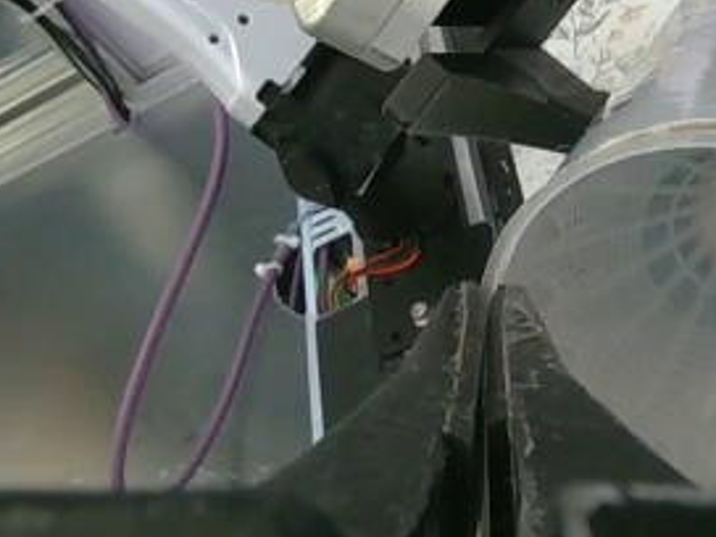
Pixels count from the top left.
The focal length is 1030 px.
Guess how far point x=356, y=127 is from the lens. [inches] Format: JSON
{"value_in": 21.8}
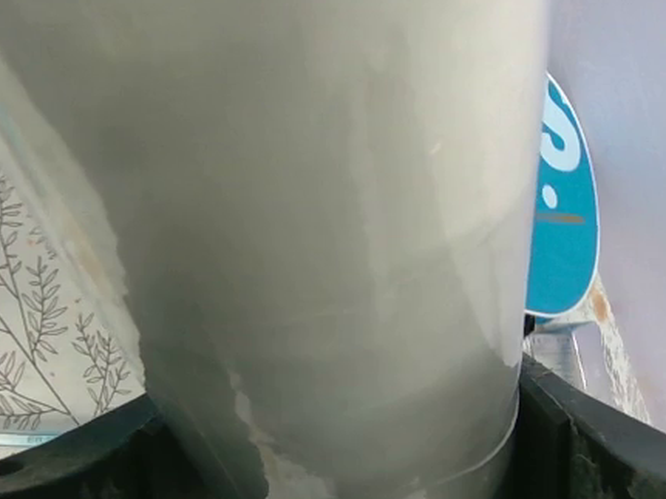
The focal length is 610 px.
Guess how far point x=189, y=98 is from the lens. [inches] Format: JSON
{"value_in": 2.2}
